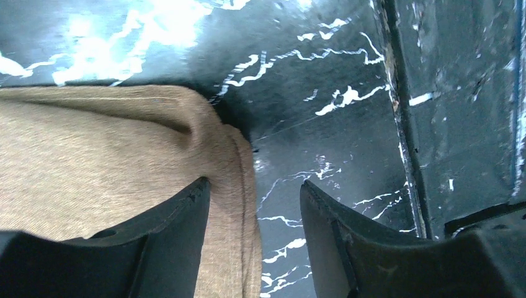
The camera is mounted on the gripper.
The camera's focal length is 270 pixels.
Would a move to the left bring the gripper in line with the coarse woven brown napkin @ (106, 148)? yes
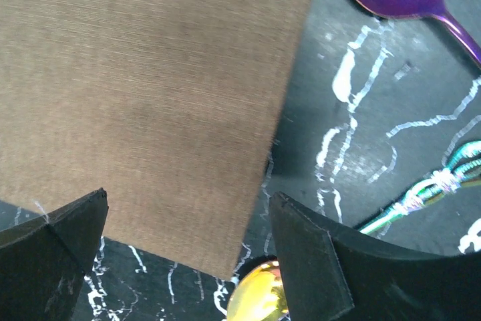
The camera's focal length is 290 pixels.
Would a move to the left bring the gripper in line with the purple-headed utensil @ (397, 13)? no
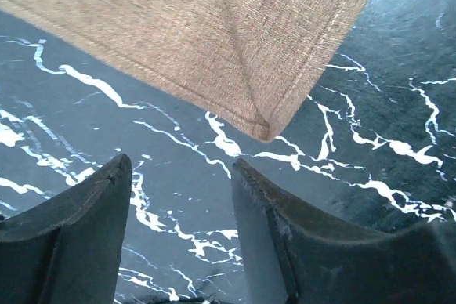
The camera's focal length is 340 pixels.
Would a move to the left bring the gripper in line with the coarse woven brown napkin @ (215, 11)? no
